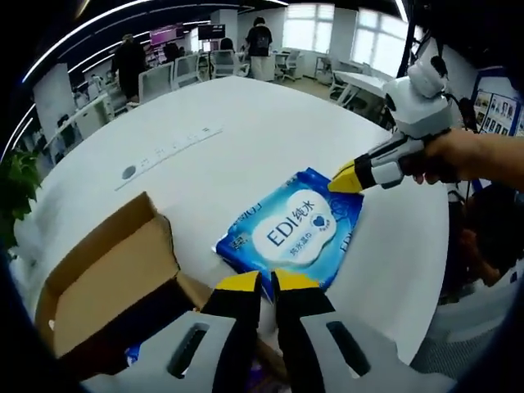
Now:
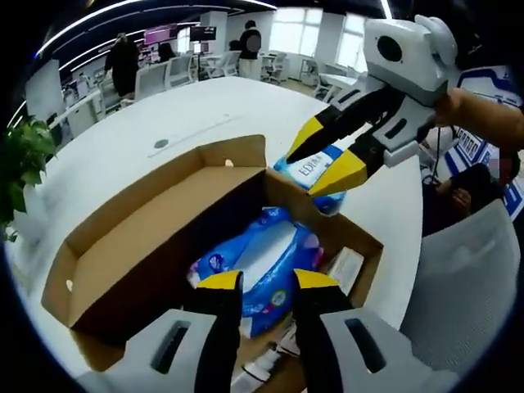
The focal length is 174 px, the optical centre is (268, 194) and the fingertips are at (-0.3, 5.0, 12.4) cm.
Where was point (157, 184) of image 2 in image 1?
[110, 237]
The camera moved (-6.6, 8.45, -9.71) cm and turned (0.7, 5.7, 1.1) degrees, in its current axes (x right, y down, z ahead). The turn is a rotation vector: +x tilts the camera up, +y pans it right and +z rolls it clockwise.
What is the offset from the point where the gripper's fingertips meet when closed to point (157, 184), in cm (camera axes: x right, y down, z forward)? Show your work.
Same point in image 1: (110, 237)
Lens distortion: too large to triangulate
Depth by eye ≈ 23.2 cm
Right of the camera ≈ -17.3 cm
Down from the camera ≈ -1.5 cm
Offset = (right, down, depth) − fingertips = (-17.3, -1.5, 23.2) − (-0.3, 5.0, 12.4) = (-17.0, -6.5, 10.8) cm
Is that point where the fingertips would close? no
